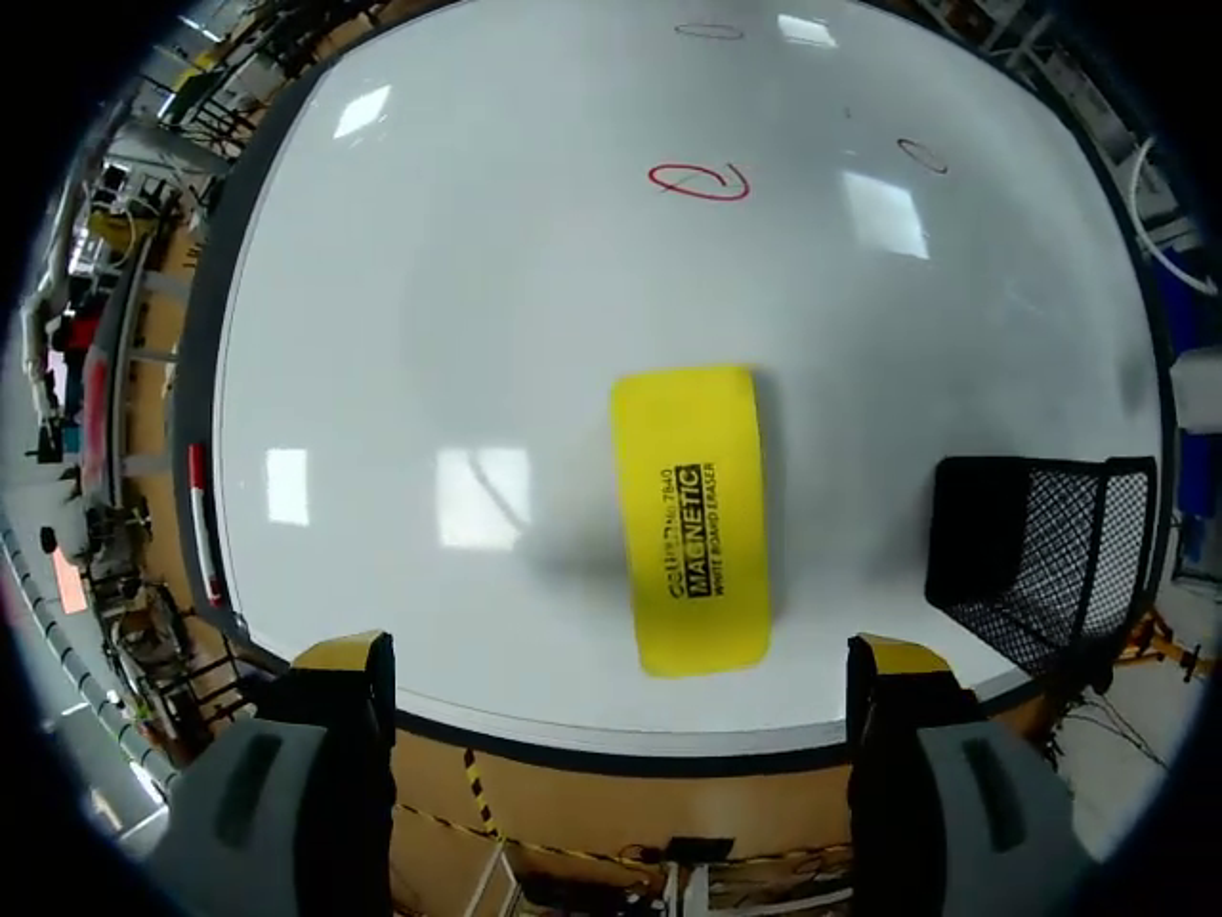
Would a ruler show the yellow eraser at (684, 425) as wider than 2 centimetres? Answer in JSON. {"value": true}
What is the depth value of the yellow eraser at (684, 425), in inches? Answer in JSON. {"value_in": 5.1}
